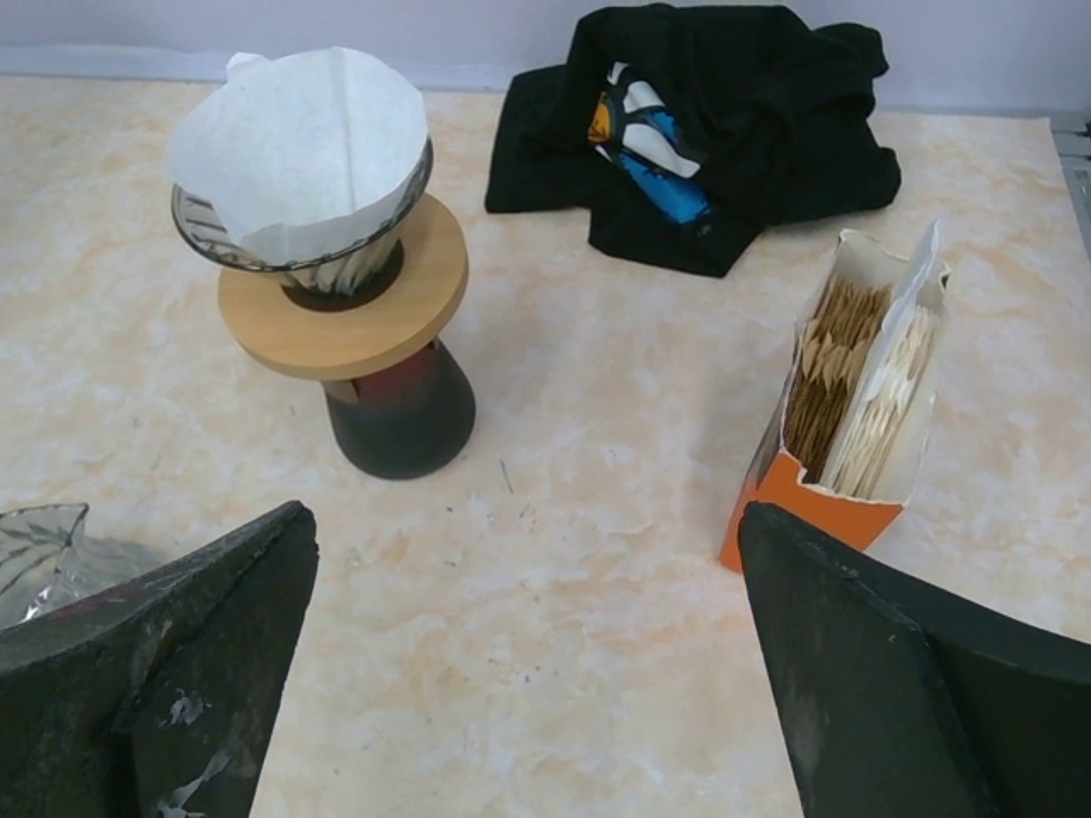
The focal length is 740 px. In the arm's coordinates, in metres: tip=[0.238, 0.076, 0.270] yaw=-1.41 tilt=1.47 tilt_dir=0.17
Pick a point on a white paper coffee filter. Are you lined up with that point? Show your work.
White paper coffee filter: at (297, 149)
Where the gripper would land if it went straight down: (577, 755)
Offset right in the picture ≈ -0.115 m
Offset up in the picture ≈ 0.217 m
Picture right, in the arm's axes = (cos(yaw), sin(yaw)) = (cos(-1.41), sin(-1.41)) = (0.160, -0.987)
Picture up, in the arm's axes = (-sin(yaw), cos(yaw)) = (0.987, 0.160)
Move = offset right × picture right + offset up × picture up = -0.115 × (0.160, -0.987) + 0.217 × (0.987, 0.160) = (0.196, 0.148) m
New position = tip + move = (0.238, 0.076) + (0.196, 0.148) = (0.434, 0.224) m
Length of the move = √(0.196² + 0.148²) = 0.246 m
Lined up (within 0.02 m)? 0.246 ≥ 0.02, so no
